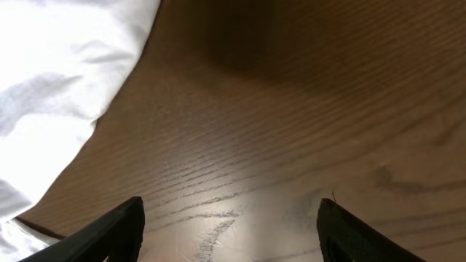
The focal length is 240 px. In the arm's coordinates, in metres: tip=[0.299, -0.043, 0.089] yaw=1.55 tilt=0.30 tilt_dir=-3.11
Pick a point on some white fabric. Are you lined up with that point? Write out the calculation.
White fabric: at (73, 40)
Going straight down, the gripper lands at: (233, 157)
Offset right in the image ≈ -0.125 m
Offset up in the image ≈ 0.093 m
Image right, in the arm's axes = (cos(yaw), sin(yaw)) = (cos(1.55), sin(1.55)) = (0.021, 1.000)
Image up, in the arm's axes = (-sin(yaw), cos(yaw)) = (-1.000, 0.021)
Move = offset right × image right + offset up × image up = -0.125 × (0.021, 1.000) + 0.093 × (-1.000, 0.021) = (-0.096, -0.123) m
New position = tip + move = (0.299, -0.043) + (-0.096, -0.123) = (0.203, -0.166) m
Distance to move = √((-0.096)² + (-0.123)²) = 0.156 m
Lined up (within 0.02 m)? 0.156 ≥ 0.02, so no
